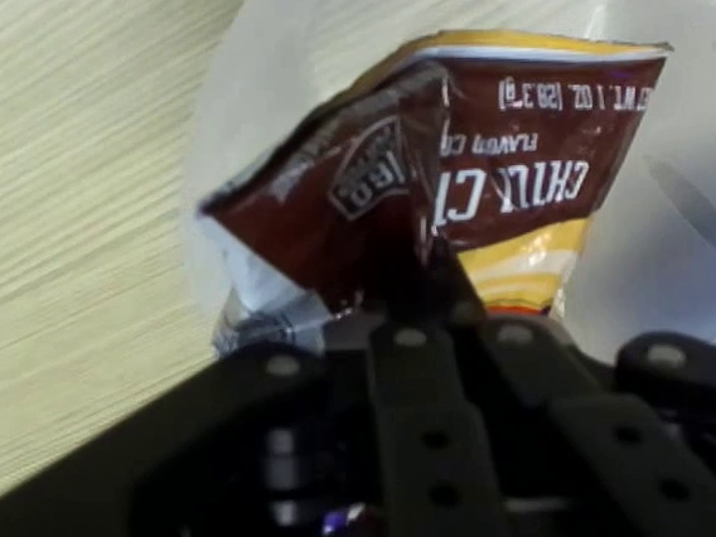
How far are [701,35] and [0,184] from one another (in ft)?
0.819

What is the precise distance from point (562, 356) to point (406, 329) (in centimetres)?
2.0

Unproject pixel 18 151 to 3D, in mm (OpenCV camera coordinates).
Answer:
(-125, -43, 324)

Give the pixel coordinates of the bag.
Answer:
[556,120]

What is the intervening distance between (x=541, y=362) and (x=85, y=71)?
0.231 meters

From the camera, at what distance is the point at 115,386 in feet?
1.428

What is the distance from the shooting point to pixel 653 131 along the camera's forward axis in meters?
0.341

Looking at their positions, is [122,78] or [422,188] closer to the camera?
[422,188]

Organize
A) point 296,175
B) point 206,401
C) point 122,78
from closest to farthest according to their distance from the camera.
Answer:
1. point 206,401
2. point 296,175
3. point 122,78

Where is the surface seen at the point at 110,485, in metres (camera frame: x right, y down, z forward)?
(-0.026, 0.023, 0.097)

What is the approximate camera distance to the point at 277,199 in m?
0.145

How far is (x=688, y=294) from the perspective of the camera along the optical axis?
0.343m

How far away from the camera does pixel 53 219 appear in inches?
13.85

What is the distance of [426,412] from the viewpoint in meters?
0.103

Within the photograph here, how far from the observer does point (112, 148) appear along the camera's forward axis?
33.1 cm

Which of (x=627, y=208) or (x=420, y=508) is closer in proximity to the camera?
(x=420, y=508)

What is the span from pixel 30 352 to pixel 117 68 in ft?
0.527

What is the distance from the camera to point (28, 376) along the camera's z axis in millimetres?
420
